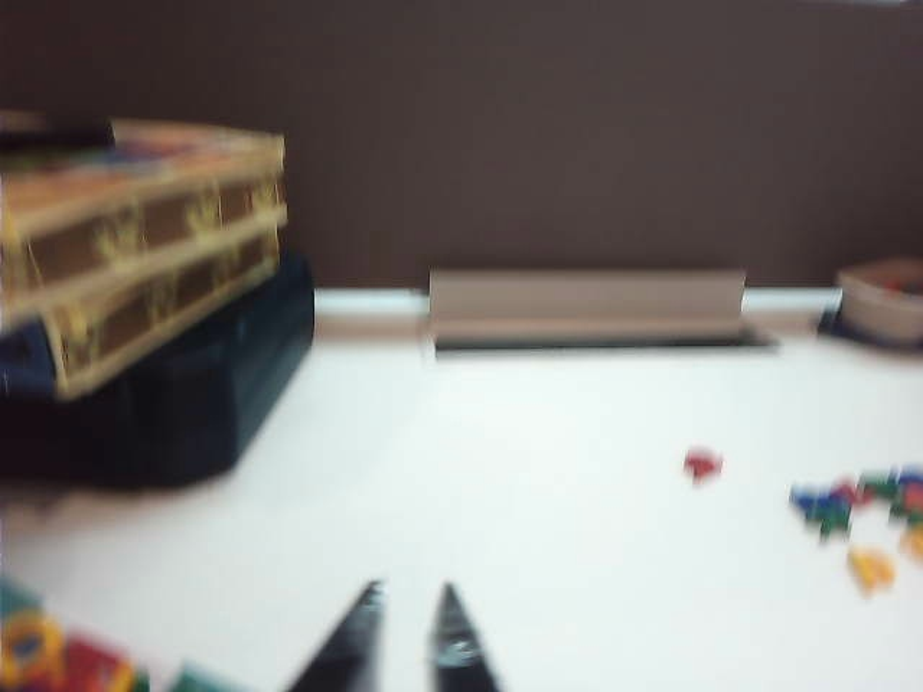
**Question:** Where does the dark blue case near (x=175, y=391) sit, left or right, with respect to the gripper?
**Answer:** left

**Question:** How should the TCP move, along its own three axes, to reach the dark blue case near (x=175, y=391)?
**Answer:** left 17.7 cm, then down 14.0 cm, then forward 27.4 cm

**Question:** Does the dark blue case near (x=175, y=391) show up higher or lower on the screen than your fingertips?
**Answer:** higher

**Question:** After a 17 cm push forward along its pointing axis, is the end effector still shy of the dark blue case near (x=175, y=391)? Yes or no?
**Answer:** yes

